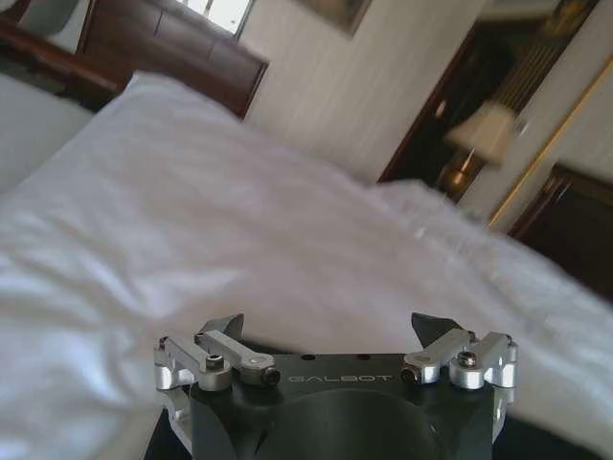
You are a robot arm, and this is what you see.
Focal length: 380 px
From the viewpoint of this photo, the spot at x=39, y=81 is 2.54 meters away.
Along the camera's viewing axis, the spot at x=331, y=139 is 3.57 meters out.
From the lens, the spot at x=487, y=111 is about 2.38 meters away.
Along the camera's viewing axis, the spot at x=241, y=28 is 2.94 meters out.
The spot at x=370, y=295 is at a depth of 0.61 meters.
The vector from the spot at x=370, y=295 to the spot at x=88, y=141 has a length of 0.54 meters.
